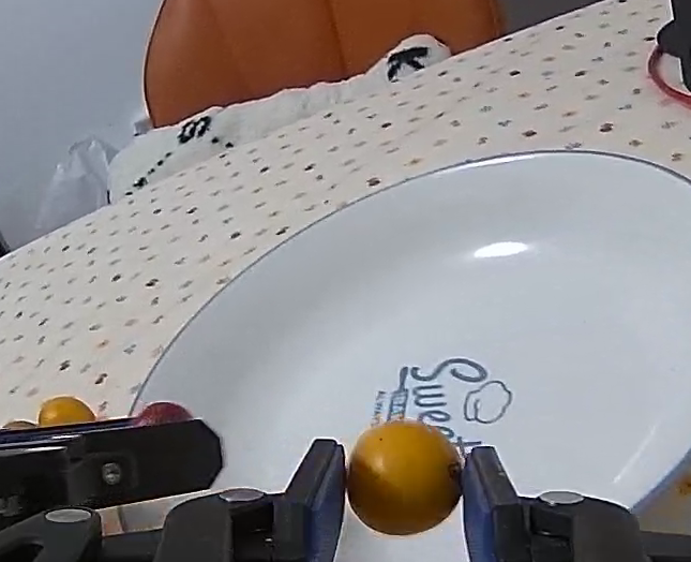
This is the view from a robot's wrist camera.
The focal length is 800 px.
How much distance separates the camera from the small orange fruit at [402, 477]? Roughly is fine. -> 13 cm
